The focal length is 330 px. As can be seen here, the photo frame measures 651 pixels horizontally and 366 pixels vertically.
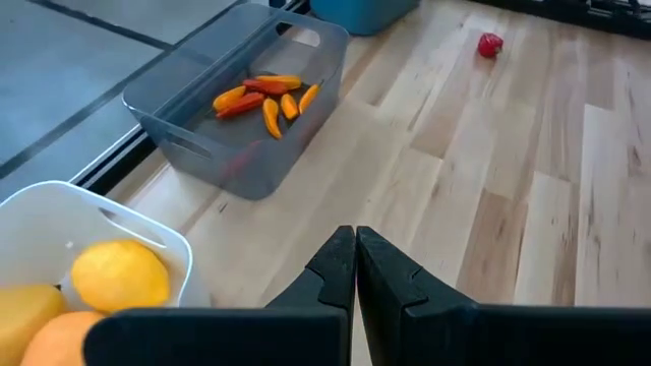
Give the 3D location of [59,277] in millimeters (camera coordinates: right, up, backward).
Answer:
(-207, -70, -252)

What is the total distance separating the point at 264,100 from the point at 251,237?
16.4 centimetres

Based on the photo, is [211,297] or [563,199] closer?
[211,297]

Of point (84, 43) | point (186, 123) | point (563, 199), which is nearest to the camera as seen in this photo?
point (563, 199)

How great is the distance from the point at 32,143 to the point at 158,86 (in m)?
1.693

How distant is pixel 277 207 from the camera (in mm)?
304

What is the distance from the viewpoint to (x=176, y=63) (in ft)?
1.030

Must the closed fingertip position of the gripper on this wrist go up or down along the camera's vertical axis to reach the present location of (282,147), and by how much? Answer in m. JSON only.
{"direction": "up", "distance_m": 0.052}

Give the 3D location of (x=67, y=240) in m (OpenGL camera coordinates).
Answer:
(-0.199, -0.042, -0.250)

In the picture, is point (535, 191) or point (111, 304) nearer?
point (111, 304)

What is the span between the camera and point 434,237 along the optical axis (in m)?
0.289

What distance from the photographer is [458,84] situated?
41.7 centimetres

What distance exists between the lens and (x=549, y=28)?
50.5 centimetres

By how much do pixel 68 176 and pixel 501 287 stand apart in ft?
5.500

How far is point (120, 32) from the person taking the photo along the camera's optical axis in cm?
208.5

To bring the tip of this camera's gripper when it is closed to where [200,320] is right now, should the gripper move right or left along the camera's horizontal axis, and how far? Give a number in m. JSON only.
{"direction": "left", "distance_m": 0.023}

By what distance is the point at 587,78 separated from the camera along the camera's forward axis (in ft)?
1.411

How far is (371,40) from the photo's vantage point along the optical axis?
1.557 feet

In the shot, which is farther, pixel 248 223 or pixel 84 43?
pixel 84 43

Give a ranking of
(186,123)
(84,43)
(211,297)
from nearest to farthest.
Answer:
(211,297), (186,123), (84,43)

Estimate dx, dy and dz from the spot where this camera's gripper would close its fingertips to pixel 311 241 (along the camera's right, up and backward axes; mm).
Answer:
(-24, -29, -175)

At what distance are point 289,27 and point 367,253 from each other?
1.225 ft

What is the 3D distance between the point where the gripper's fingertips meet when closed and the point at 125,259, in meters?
0.184

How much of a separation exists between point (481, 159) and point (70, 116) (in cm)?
192.9

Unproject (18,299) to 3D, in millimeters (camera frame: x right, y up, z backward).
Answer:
(-201, -74, -213)

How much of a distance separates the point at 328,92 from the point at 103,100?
180.6 centimetres

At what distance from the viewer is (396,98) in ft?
1.311
